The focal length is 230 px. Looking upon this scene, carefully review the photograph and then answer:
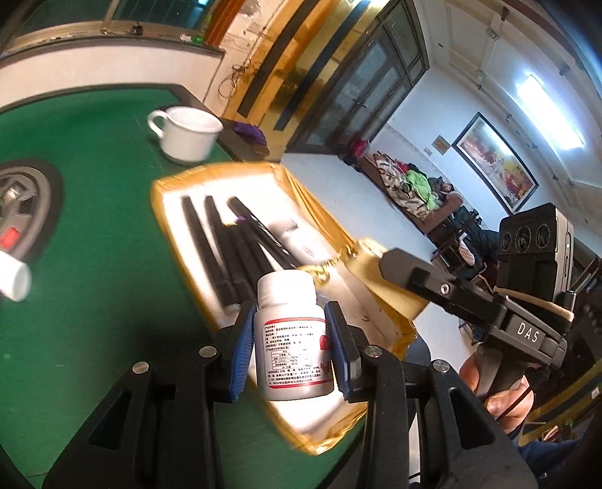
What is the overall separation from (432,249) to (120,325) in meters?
3.773

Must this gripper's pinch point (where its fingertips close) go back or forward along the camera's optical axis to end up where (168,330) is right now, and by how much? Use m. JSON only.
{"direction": "forward", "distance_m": 0.028}

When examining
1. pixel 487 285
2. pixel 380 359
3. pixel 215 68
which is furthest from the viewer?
pixel 487 285

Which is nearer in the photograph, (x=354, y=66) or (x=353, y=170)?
(x=354, y=66)

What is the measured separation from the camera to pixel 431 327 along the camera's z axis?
1.839m

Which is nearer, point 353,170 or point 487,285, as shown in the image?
point 487,285

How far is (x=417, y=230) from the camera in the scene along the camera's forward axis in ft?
10.680

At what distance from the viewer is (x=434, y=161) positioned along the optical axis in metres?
3.374

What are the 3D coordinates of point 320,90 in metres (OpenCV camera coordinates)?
(0.219, -1.124, 1.375)

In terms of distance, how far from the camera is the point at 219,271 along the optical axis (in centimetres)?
20.3

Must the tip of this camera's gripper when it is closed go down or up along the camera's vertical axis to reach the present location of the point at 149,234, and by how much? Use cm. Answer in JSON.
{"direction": "up", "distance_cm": 4.8}

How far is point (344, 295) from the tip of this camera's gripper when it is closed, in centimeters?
15.7

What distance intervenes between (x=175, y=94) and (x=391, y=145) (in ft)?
13.737

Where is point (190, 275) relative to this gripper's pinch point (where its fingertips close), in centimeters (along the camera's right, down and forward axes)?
(-7.3, -1.4, 3.0)

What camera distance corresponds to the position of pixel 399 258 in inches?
4.37

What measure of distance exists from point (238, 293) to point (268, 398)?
0.122 meters

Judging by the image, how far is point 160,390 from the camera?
0.200ft

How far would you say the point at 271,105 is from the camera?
124.2 centimetres

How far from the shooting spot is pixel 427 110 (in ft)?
10.203

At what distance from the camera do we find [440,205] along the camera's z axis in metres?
3.137

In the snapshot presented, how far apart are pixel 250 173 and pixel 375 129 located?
416.5 centimetres

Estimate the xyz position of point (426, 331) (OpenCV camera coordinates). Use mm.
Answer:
(1239, 762, 1749)

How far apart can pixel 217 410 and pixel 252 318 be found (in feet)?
0.329

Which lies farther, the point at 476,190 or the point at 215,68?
the point at 476,190

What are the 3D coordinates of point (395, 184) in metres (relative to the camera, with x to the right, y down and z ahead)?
(1.660, -0.992, 3.299)

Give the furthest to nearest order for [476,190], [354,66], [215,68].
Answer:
[476,190] → [354,66] → [215,68]

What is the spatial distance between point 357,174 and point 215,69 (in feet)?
9.049
